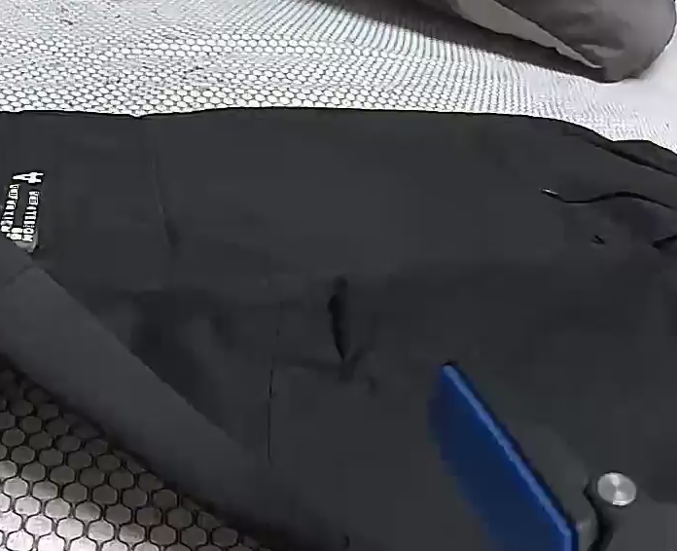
The point at (502, 91) lies at roughly 628 mm from the camera.
From the lens, the point at (614, 109) is about 647 mm away.
In this image, the depth of the point at (605, 447) is roughly 278 mm.
The point at (458, 29) appears at a camera distance of 739 mm.
The Euclidean distance from the point at (502, 91) to the point at (382, 507) measures 520 mm.
The z-distance from the camera to the point at (382, 507) is 228 mm.
Looking through the camera, the point at (296, 532) is about 193 mm away.
